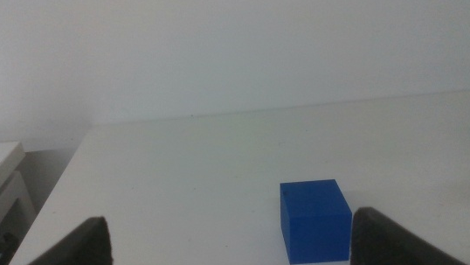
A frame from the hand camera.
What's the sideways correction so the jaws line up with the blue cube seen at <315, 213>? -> Maybe 7.4 cm right.
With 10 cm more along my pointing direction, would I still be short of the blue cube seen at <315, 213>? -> yep
